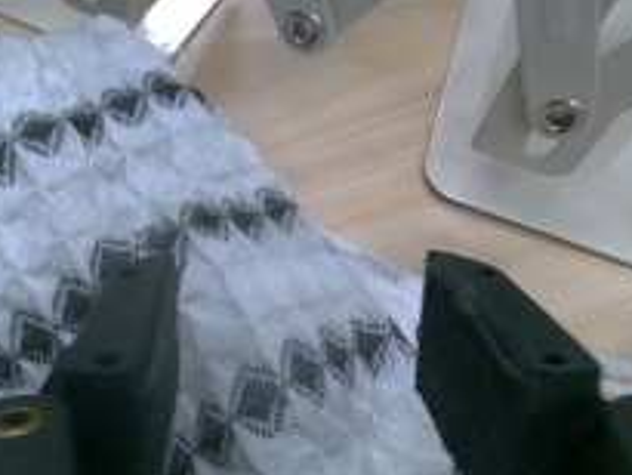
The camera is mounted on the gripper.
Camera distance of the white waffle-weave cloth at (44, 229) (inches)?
4.8

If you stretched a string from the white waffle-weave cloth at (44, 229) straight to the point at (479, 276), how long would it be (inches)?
3.1

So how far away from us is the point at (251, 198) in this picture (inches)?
5.6

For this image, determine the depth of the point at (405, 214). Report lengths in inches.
7.2

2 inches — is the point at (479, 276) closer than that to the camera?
No

